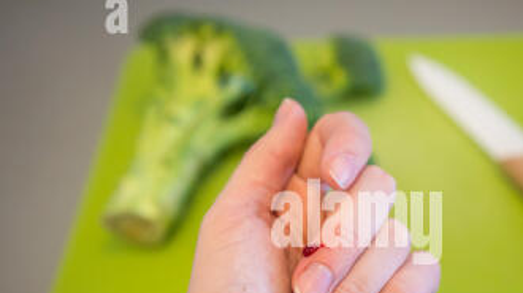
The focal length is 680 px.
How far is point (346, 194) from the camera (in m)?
0.297
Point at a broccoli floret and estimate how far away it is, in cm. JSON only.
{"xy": [200, 113], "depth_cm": 39.1}
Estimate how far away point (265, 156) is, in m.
0.299
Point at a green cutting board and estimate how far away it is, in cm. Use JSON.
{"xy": [425, 162], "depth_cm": 39.8}
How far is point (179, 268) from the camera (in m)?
0.375
